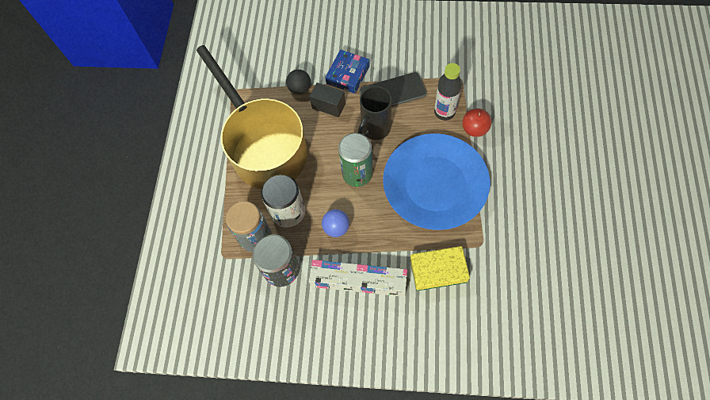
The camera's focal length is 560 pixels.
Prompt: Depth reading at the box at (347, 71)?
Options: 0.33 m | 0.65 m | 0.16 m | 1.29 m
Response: 1.29 m

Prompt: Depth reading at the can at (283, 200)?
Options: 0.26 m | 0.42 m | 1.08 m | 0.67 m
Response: 1.08 m

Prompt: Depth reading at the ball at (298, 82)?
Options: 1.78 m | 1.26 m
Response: 1.26 m

